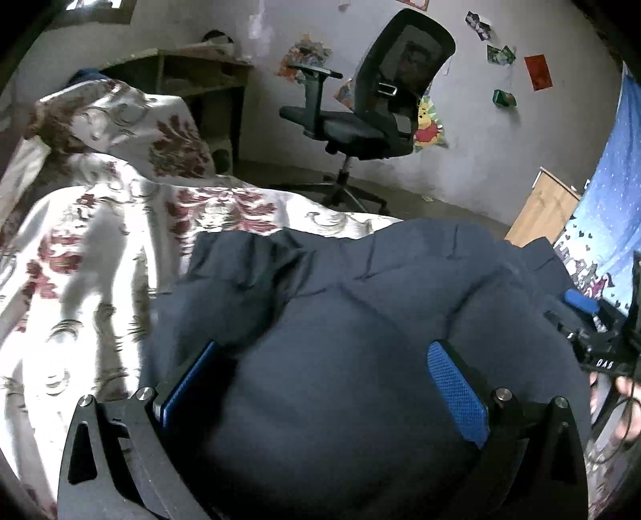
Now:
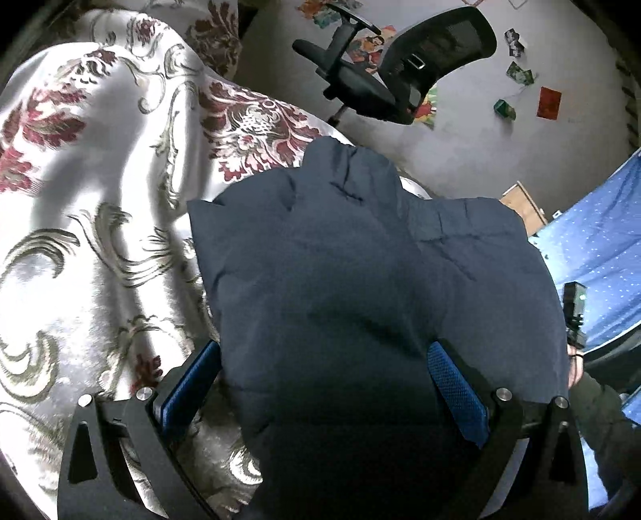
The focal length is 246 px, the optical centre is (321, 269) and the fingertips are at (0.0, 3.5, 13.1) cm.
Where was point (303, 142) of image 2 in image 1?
[256, 221]
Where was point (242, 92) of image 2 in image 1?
[204, 192]
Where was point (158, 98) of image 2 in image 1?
[132, 222]
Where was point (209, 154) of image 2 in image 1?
[179, 253]
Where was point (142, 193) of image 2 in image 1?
[127, 295]
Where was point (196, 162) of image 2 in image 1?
[169, 263]
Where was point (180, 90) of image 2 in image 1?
[142, 214]
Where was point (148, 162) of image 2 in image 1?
[132, 271]
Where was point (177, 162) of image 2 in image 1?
[149, 268]
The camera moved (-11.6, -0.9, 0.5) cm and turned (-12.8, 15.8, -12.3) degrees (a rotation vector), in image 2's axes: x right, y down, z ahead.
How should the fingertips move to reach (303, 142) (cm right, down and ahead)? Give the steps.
Same point in image 1: (256, 221)
Lens distortion: significant, but it mostly cancels in the depth
With the camera's turn undone = (256, 221) rotated by (12.8, -15.8, 12.3) degrees = (188, 126)
Disparity in x = 188 - 303 = -115 px
Pixels from centre = 188 - 321 = -133 px
Depth = (focal length * move right - pixels from centre * move ahead) / disparity = (246 * (-11.6) - (-133) * 0.5) / (-115) = (-2853.6 - (-66.5)) / (-115) = -2787.1 / (-115) = 24.2 cm
Right of the camera ~ -2.0 cm
Down from the camera ~ -14.0 cm
From the fingertips = (right, down, depth) - fingertips = (-2.0, -14.0, 24.2) - (0.0, 3.5, 13.1) = (-2.0, -17.5, 11.1) cm
If I closed now, would that point be between the fingertips? no
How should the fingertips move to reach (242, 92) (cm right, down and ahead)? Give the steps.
Same point in image 1: (204, 192)
Lens distortion: significant, but it mostly cancels in the depth
With the camera's turn undone = (204, 192) rotated by (12.8, -15.8, 12.3) degrees = (116, 60)
Disparity in x = 116 - 242 = -126 px
Pixels from centre = 116 - 321 = -205 px
Depth = (focal length * move right - pixels from centre * move ahead) / disparity = (246 * (-11.6) - (-205) * 0.5) / (-126) = (-2853.6 - (-102.5)) / (-126) = -2751.1 / (-126) = 21.8 cm
Right of the camera ~ -9.1 cm
Down from the camera ~ -20.5 cm
From the fingertips = (right, down, depth) - fingertips = (-9.1, -20.5, 21.8) - (0.0, 3.5, 13.1) = (-9.1, -24.0, 8.7) cm
If I closed now, would that point be between the fingertips? no
